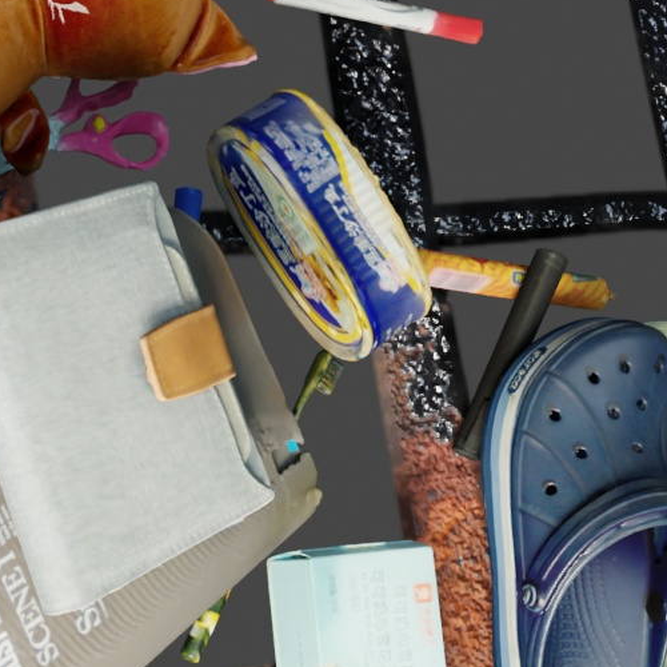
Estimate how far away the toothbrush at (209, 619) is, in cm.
65.3
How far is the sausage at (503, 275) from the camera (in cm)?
73.6
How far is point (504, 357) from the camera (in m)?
0.701
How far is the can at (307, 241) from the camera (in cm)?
66.3
